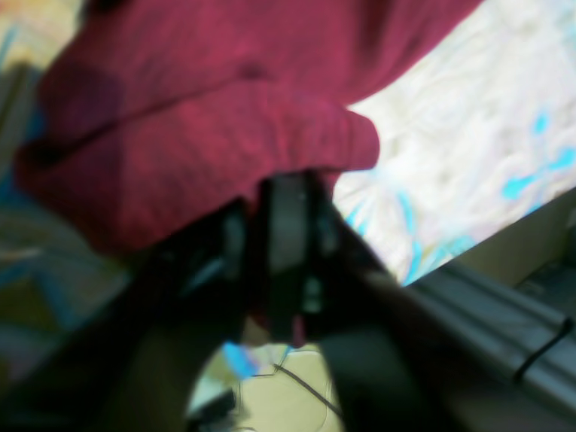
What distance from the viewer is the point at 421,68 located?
5.17 inches

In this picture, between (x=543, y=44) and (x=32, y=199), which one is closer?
(x=32, y=199)

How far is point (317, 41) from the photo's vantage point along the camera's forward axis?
4.17 inches

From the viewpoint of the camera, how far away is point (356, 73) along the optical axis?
4.53 inches

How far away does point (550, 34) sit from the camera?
0.518 ft

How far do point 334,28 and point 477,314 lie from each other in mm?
218

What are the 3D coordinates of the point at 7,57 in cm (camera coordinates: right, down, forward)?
(-5.3, -3.0, 7.5)

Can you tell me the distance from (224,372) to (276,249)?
65 mm

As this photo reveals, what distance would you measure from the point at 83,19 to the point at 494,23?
0.423 ft

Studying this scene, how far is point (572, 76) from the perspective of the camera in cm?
17.4

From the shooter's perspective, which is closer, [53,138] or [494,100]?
[53,138]

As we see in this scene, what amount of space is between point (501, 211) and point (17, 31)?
181 millimetres

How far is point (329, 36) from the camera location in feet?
0.35

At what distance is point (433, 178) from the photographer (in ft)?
0.50

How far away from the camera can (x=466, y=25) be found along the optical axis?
13.5 cm

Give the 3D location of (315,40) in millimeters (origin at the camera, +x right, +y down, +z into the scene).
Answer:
(7, -45, 106)

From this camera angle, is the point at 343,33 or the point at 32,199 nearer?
the point at 32,199

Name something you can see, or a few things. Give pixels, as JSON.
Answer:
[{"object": "black cable", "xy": [546, 348]}]
